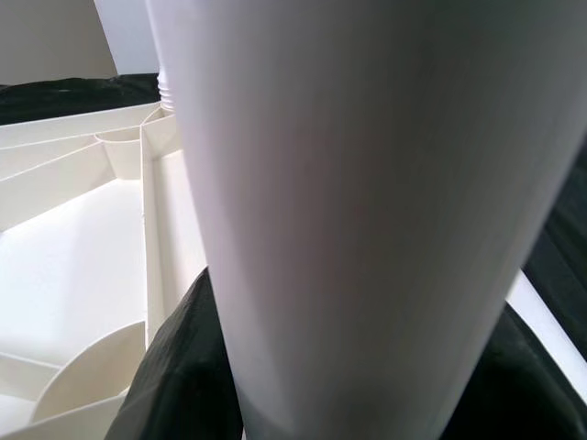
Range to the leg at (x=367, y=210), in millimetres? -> It's roughly 48 millimetres from the lens.
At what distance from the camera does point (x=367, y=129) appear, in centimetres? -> Roughly 4.3 centimetres.
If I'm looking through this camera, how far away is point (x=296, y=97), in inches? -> The depth is 1.7 inches.
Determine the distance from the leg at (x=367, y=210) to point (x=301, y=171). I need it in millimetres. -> My estimate is 10 millimetres.
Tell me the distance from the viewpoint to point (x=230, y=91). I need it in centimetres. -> The depth is 4.4 centimetres.
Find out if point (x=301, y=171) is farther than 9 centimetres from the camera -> Nope
